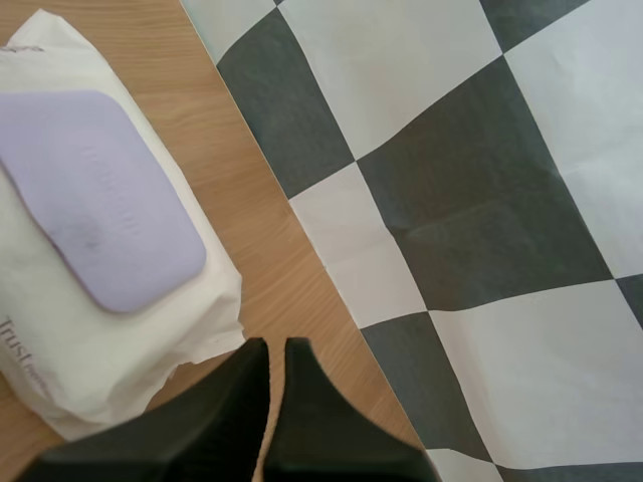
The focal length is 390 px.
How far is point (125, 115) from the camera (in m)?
0.211
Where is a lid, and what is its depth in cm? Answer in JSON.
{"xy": [95, 196], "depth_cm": 18.2}
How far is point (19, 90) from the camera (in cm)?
17.8
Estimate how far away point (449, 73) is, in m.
0.263
